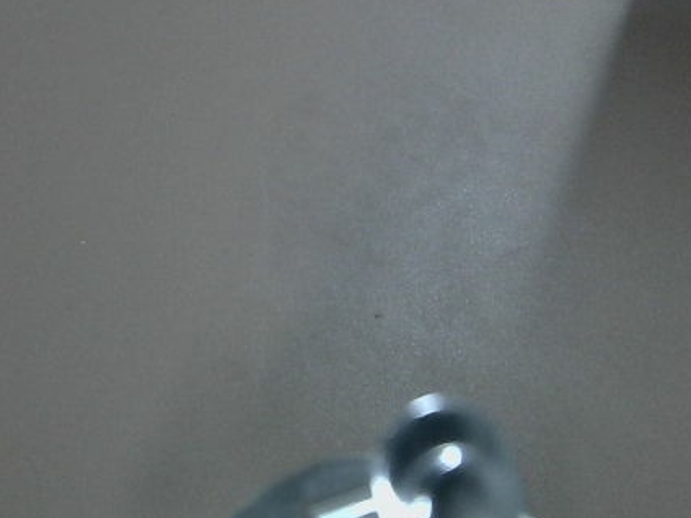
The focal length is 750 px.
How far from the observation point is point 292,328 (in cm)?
28.7

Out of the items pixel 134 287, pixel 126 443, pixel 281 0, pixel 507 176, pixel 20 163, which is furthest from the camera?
pixel 281 0

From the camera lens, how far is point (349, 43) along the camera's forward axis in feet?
1.166

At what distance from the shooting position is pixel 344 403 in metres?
0.275

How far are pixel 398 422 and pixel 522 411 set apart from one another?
46mm

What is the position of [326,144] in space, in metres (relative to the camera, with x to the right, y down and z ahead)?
(-0.008, -0.050, 0.327)

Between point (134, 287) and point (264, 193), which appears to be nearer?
point (134, 287)

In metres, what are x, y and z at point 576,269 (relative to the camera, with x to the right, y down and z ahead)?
(0.092, 0.004, 0.312)

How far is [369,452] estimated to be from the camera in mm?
268

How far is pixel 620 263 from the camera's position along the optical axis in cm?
31.5

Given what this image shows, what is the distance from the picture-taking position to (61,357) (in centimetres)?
27.1

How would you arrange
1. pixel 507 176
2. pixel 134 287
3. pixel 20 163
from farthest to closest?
pixel 507 176, pixel 20 163, pixel 134 287

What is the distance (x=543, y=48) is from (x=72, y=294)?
0.799 feet

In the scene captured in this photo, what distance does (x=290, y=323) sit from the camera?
0.287 metres

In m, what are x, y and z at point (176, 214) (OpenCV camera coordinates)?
(-0.069, -0.018, 0.304)

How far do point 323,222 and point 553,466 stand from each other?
4.95 inches

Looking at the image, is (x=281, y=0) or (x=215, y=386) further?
(x=281, y=0)

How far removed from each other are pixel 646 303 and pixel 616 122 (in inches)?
3.50

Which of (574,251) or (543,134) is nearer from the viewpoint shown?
(574,251)

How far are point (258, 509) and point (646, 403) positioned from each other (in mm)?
148

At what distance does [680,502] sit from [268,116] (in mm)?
219

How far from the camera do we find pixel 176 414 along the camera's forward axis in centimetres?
26.6

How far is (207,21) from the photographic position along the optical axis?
35.3 cm
